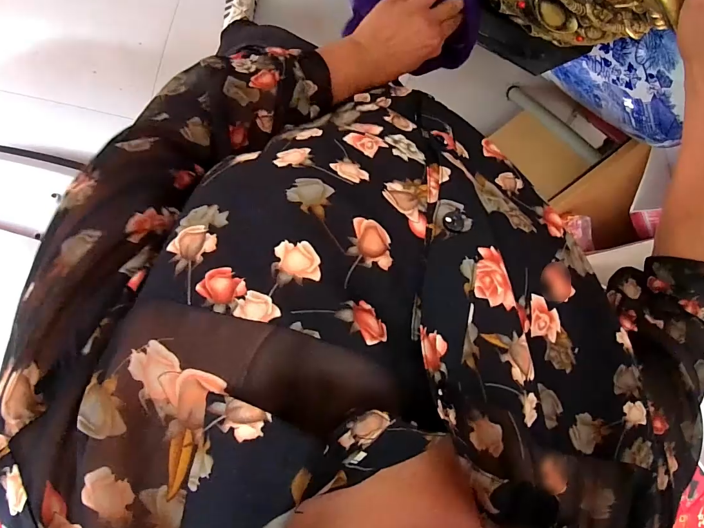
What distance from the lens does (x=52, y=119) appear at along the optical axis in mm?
1108

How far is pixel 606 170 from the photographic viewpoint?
0.839 meters

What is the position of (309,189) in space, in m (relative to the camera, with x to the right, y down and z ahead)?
(-0.020, -0.035, 0.183)

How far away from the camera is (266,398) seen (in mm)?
143

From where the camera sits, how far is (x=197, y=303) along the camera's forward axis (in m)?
0.147

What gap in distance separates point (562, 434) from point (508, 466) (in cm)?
4.6

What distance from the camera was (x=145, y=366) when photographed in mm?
129

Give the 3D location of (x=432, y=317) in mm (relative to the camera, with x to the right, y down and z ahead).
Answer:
(37, 25, 182)

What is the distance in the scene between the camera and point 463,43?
1.254ft

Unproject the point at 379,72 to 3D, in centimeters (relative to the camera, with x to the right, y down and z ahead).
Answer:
(2.8, -19.1, 36.6)

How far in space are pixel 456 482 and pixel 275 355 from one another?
0.096 meters

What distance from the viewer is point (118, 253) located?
6.48 inches

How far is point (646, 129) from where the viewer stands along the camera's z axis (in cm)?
52.4

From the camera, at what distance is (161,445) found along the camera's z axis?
0.394 feet
